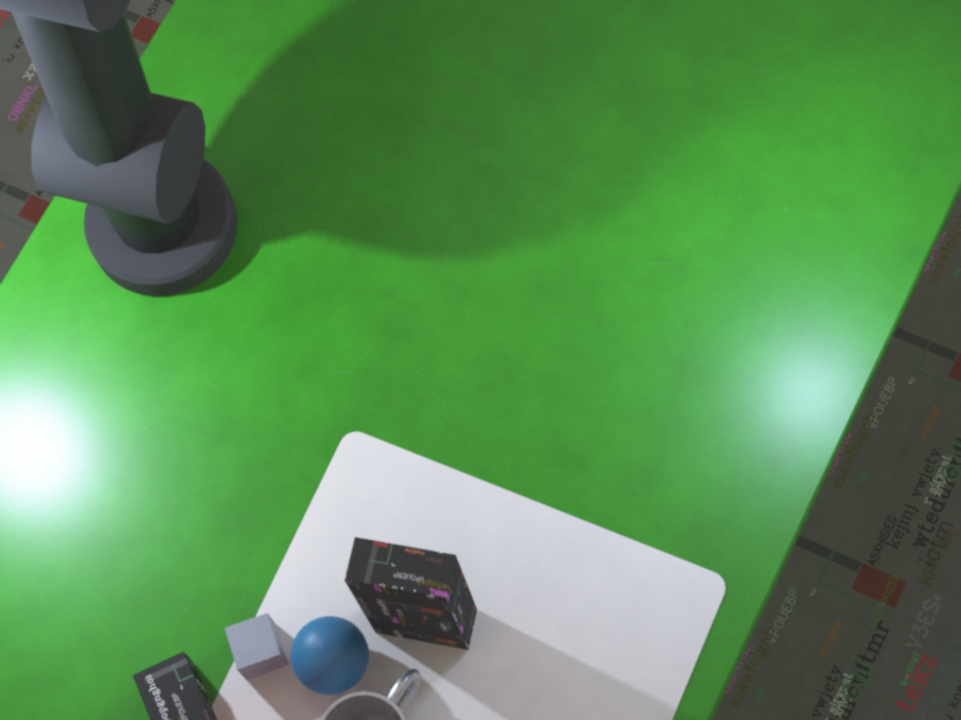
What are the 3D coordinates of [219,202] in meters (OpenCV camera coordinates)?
(-0.243, -0.147, 1.974)

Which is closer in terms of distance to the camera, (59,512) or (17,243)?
(59,512)

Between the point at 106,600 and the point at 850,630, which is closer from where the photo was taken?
the point at 106,600

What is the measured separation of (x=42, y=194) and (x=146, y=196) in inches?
49.24

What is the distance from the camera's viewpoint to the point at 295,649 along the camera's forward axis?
70.50 inches

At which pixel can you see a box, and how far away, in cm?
(412, 592), 167.6 cm

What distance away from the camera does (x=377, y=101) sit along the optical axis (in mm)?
2036

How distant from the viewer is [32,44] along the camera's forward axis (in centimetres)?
166.6

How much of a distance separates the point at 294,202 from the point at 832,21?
540 millimetres

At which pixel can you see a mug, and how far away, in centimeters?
[377,702], 176.4 centimeters

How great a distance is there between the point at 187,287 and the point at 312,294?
0.117 m

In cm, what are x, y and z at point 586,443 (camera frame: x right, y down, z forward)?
(9.4, 7.5, 188.9)

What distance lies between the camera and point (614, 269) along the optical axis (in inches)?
76.70

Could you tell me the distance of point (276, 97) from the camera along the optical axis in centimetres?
204.9

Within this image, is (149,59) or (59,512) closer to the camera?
(59,512)

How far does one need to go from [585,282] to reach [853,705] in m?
0.924

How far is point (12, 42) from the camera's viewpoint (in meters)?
3.102

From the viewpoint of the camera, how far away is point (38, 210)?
2997mm

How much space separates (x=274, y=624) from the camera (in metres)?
1.841
